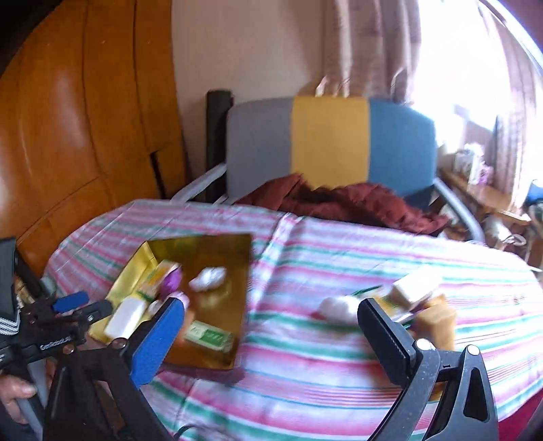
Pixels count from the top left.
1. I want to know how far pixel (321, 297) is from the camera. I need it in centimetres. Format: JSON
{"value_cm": 33.9}
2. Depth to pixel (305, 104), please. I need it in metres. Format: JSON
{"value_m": 0.871}
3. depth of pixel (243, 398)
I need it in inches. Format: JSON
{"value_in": 8.1}
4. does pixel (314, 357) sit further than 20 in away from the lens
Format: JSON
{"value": false}
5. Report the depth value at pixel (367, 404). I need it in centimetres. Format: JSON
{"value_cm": 18.0}
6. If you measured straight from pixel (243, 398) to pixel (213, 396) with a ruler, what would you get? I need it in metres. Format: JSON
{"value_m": 0.041}
